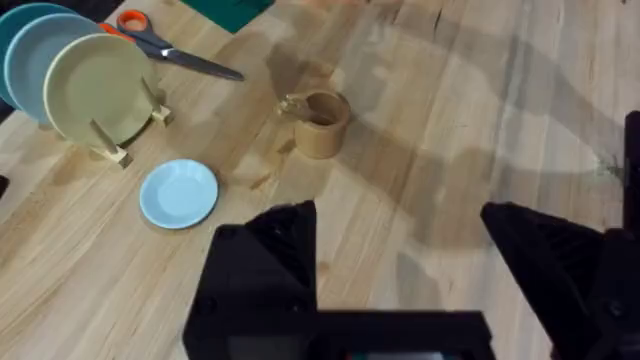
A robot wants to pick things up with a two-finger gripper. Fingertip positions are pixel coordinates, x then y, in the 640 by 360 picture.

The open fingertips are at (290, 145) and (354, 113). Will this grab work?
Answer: Yes

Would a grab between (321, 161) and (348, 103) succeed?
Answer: Yes

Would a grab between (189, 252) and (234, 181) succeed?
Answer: No

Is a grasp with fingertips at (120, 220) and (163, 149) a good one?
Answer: No

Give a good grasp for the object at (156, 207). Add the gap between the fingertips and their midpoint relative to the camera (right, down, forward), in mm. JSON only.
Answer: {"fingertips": [[141, 219], [218, 174]], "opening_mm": 90, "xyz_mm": [-144, 13, 386]}

